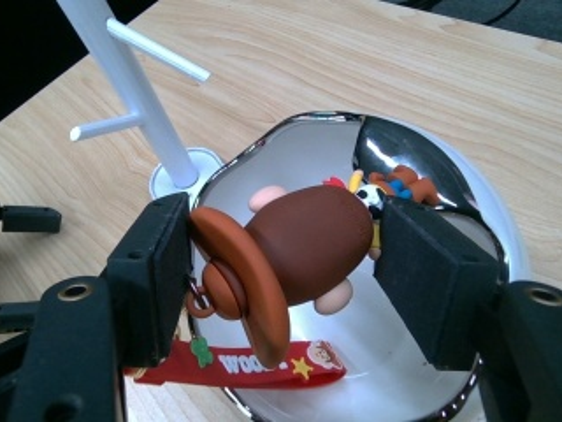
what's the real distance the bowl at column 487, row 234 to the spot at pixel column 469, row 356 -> 5.0 cm
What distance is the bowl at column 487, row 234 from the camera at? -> 11.7 cm
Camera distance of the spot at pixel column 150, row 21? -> 44.1 cm
